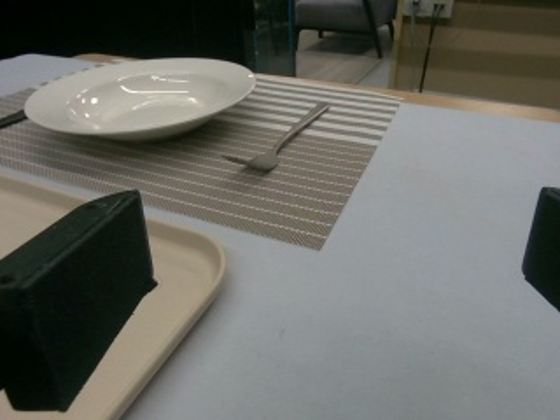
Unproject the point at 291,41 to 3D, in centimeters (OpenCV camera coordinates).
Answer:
(6.6, -93.3, 209.5)

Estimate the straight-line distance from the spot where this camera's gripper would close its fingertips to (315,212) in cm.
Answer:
15.5

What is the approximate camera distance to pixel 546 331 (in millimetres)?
175

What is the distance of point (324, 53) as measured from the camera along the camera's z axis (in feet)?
11.03

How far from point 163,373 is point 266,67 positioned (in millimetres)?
1834

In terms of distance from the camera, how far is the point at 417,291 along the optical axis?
0.20 meters

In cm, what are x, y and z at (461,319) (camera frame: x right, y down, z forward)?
(9.2, 5.6, 18.6)

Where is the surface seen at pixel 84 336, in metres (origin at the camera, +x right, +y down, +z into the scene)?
(-0.034, 0.022, 0.068)

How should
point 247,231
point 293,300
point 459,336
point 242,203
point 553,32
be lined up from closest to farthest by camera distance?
point 459,336 < point 293,300 < point 247,231 < point 242,203 < point 553,32

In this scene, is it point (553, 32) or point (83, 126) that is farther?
point (553, 32)

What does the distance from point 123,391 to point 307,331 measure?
0.273ft

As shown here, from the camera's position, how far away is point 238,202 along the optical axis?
0.28 metres

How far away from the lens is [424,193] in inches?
10.98

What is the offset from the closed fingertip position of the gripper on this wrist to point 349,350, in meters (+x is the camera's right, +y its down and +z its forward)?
(0.015, 0.060, 0.066)

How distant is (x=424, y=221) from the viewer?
25.2cm

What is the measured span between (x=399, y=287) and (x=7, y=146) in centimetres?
37.6

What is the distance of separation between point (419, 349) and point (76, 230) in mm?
158

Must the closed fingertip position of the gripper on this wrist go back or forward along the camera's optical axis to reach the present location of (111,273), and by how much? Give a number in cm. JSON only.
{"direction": "back", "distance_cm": 3.6}

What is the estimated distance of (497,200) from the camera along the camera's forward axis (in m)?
0.27

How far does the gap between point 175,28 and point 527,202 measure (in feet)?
4.43

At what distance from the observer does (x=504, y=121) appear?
377mm

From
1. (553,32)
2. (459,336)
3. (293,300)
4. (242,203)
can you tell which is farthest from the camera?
(553,32)

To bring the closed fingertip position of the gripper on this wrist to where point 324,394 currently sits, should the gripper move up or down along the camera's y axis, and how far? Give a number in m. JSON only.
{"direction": "down", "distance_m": 0.072}

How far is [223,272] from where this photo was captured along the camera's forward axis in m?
0.20

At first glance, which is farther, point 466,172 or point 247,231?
point 466,172

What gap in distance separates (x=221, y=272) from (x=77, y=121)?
0.26 meters

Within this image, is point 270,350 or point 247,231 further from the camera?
point 247,231
